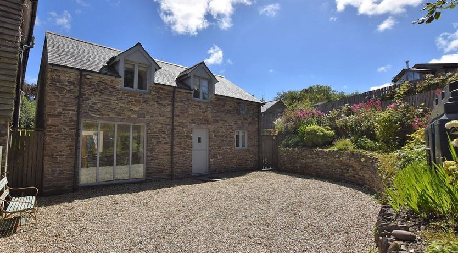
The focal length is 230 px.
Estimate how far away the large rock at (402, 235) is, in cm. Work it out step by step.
Opposite edges: (391, 234), (416, 237)
Real size: about 29.3 cm
Size in pixels = sqrt((416 - 391)^2 + (237 - 234)^2) = 25 px
Depth = focal length * real size / size in pixels = 230 * 29.3 / 25 = 269.6 cm
